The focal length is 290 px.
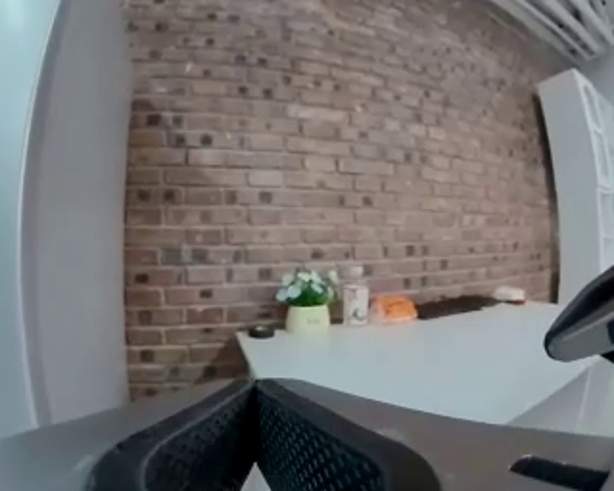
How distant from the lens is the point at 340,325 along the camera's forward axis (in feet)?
2.991

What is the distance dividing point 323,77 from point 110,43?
73.2 cm

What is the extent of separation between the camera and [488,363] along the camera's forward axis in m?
0.592

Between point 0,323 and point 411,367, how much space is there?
26.51 inches

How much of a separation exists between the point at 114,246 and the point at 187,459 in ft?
2.104

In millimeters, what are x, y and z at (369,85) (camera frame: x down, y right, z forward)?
(-596, 250, 1025)

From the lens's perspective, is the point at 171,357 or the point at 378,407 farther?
the point at 171,357

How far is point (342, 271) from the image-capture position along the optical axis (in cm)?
96.6

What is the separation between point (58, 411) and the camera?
8.54 inches

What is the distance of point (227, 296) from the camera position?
823 millimetres

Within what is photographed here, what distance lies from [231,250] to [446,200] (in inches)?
34.21

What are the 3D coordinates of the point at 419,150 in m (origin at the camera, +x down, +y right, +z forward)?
(-0.364, 0.444, 1.105)

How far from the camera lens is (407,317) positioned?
3.047 feet

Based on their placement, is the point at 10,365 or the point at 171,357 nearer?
the point at 10,365

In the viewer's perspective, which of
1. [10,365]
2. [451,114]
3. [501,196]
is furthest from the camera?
[501,196]

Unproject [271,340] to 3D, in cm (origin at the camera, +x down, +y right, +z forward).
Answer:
(25.3, -8.9, 75.0)

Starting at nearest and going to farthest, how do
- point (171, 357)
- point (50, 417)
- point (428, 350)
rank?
point (50, 417), point (428, 350), point (171, 357)

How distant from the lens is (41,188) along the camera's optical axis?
0.669 feet

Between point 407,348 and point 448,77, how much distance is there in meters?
1.190

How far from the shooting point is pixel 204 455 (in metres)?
0.069

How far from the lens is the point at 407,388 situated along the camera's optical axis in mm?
503

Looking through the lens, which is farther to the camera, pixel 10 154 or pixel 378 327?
pixel 378 327

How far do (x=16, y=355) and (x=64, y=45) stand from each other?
0.321 metres
